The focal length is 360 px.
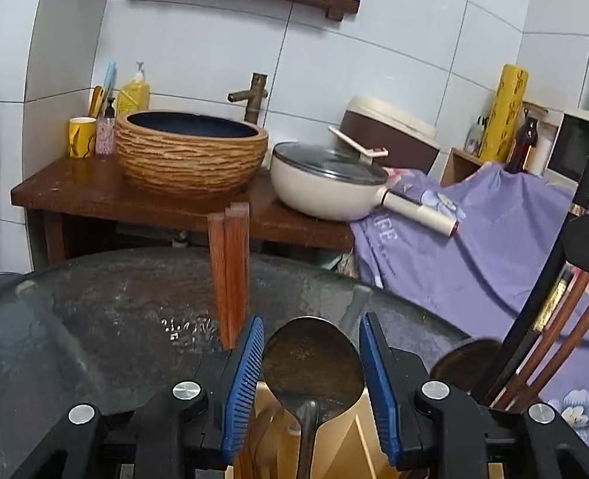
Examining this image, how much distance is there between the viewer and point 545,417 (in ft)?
0.194

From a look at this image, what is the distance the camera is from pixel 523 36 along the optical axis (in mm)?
1045

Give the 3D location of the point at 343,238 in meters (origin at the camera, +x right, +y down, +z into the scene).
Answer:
(0.108, -0.001, 0.793)

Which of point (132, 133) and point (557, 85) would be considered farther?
point (557, 85)

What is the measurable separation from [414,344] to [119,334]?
387 millimetres

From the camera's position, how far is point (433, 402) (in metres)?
0.071

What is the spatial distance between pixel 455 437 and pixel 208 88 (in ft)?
3.722

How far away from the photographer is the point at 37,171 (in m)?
0.736

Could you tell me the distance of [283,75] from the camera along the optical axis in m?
1.045

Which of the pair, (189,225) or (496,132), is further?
(496,132)

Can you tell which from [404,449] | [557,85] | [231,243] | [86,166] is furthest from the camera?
[557,85]

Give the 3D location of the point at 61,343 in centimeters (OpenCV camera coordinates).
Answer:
(-26.2, 11.7, 32.9)

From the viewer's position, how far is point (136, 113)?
84.6cm

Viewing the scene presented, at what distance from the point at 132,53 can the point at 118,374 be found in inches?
39.24

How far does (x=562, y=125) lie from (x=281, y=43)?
2.980 feet

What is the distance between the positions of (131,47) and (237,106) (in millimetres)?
404

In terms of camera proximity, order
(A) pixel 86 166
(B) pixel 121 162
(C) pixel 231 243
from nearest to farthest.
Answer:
(C) pixel 231 243 → (B) pixel 121 162 → (A) pixel 86 166

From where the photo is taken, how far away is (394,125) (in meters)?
0.920

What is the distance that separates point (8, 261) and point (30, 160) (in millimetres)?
286

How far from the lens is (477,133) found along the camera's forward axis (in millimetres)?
1152

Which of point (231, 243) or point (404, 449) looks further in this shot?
point (231, 243)

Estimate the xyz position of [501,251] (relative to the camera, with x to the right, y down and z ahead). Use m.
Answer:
(0.511, 0.032, 0.783)

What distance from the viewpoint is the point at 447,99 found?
115.0cm
